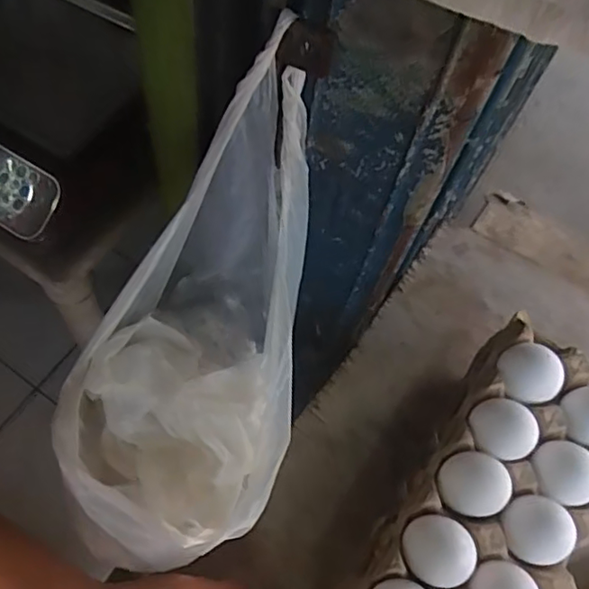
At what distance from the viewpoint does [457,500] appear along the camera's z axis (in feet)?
1.370

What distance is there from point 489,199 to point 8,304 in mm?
1358

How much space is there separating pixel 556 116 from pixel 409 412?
1743mm

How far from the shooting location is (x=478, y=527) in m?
0.403

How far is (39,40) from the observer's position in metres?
0.851

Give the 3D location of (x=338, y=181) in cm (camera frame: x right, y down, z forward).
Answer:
(2.6, -7.5, 40.0)

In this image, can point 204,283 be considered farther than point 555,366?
Yes

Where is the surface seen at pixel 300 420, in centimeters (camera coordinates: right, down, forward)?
(0.1, 11.2, 53.8)

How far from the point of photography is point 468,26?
10.95 inches

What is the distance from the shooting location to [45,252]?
2.233ft

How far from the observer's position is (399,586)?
38.2 cm

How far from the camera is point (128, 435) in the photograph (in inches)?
15.84

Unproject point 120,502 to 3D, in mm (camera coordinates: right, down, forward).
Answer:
(-113, 131, 366)

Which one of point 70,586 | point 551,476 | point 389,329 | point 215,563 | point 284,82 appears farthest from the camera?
point 389,329

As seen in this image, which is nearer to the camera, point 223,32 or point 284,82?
point 284,82

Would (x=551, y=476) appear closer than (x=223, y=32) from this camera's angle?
Yes

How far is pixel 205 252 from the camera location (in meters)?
0.473

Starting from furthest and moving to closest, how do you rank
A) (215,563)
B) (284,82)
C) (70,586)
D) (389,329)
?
(389,329) > (215,563) > (70,586) > (284,82)

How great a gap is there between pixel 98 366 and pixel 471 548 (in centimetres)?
26.4

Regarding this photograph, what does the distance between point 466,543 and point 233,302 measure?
250 millimetres

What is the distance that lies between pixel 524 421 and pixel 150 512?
255 mm

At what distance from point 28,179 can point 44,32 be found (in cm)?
30.8

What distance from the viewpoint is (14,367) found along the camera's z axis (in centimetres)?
133.7
